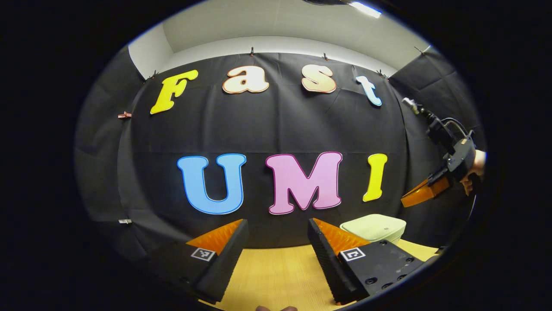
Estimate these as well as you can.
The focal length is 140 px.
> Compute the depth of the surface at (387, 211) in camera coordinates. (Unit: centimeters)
64.7 centimeters
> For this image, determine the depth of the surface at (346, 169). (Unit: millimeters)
606 millimeters
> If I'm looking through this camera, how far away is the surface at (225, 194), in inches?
22.3 inches
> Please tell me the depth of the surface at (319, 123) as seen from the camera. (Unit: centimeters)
57.8 centimeters
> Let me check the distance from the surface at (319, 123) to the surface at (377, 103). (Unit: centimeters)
43.5 centimeters
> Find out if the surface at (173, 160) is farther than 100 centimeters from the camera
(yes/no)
No
